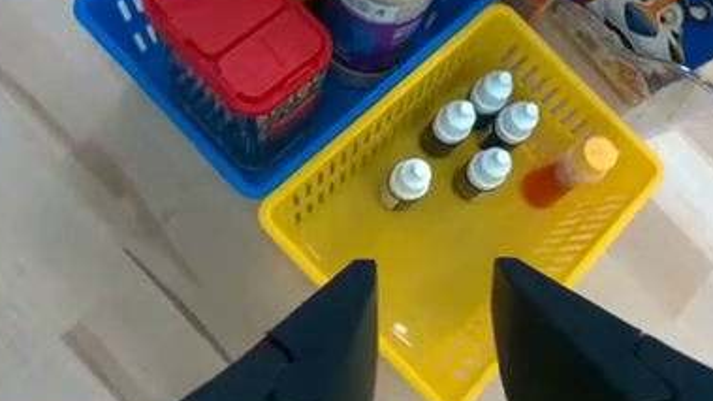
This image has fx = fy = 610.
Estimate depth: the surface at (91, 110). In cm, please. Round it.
30 centimetres
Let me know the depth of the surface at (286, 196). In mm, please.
244 millimetres
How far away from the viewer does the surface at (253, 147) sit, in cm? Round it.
27 centimetres
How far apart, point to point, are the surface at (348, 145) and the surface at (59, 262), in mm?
141 millimetres
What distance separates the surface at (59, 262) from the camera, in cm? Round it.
28 centimetres
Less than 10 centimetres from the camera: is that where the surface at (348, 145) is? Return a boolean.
False
